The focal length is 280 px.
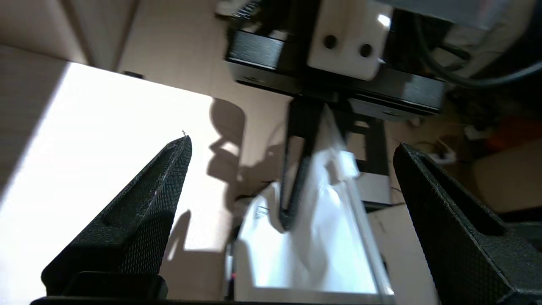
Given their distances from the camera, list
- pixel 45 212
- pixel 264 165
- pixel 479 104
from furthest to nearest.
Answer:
pixel 479 104
pixel 264 165
pixel 45 212

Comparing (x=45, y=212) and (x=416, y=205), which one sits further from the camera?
(x=45, y=212)

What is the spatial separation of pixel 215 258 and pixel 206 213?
47 millimetres

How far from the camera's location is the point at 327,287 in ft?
0.358

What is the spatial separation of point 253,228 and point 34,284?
206 mm

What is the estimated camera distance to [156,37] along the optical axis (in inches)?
50.24

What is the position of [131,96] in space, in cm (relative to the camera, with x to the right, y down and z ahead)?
(-16.2, -6.7, 31.6)

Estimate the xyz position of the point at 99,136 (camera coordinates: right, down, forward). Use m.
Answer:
(-0.182, -0.020, 0.289)

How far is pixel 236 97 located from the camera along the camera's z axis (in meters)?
1.264

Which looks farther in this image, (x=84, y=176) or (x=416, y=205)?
(x=84, y=176)

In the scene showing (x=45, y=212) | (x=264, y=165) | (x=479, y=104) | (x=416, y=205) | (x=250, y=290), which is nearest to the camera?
(x=416, y=205)

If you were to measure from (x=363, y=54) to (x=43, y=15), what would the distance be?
29.5 cm

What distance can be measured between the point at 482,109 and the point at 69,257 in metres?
2.032

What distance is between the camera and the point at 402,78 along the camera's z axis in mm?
133

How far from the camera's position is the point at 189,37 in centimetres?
132.6

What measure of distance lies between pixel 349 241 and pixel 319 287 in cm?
2.4

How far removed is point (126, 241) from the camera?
0.069 m

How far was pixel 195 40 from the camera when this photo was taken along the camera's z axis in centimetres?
132.8

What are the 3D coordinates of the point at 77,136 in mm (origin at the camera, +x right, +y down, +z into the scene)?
(-201, -20, 282)

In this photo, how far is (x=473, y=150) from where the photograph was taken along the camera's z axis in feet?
5.354

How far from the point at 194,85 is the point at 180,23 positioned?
1.188 ft

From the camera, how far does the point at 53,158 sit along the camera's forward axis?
0.269 m

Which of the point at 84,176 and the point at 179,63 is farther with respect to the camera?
the point at 179,63
